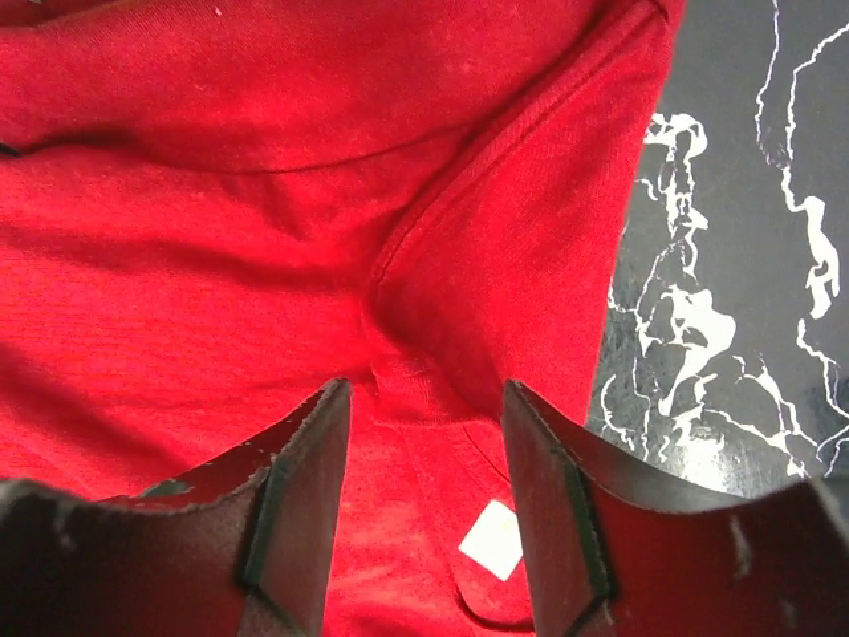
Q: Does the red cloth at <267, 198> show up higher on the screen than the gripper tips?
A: yes
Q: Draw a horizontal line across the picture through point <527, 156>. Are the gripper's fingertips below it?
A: yes
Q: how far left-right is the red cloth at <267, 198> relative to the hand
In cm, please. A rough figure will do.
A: 5 cm left
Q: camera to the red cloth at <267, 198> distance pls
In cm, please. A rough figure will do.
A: approximately 17 cm
